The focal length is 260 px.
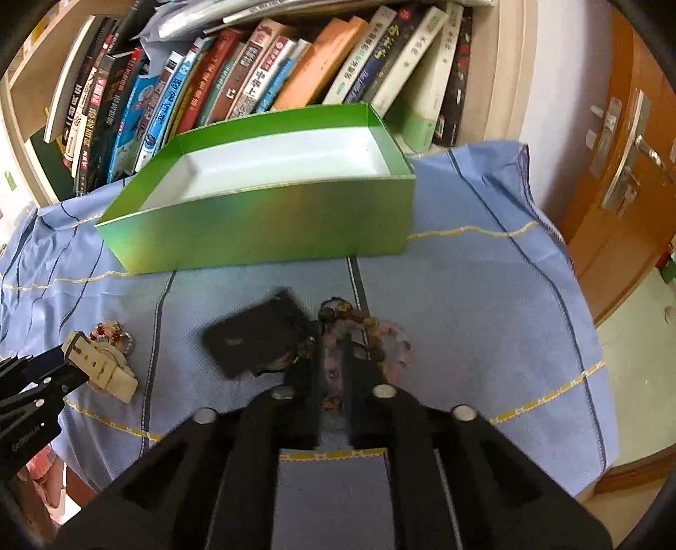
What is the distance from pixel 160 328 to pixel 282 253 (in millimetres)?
122

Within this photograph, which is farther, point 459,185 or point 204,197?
point 459,185

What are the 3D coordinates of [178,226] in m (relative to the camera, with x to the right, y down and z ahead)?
(-0.118, -0.038, 0.170)

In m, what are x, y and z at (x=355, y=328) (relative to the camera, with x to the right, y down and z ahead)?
(0.014, 0.032, 0.157)

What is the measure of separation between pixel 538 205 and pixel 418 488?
549 mm

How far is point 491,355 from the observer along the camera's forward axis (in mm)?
147

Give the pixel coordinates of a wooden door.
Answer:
(625,148)

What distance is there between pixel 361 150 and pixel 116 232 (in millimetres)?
308

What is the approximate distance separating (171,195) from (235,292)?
0.203 metres

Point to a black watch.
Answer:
(254,339)

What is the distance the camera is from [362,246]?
20.0 centimetres

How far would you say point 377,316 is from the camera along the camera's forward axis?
0.176m

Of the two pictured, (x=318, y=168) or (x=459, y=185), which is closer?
(x=459, y=185)

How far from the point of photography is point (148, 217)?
0.525 feet

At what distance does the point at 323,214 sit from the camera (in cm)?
17.4

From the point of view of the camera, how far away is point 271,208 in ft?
0.547

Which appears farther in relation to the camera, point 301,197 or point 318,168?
point 318,168

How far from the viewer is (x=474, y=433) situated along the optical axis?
55 mm

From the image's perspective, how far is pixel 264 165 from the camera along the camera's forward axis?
32.6 cm
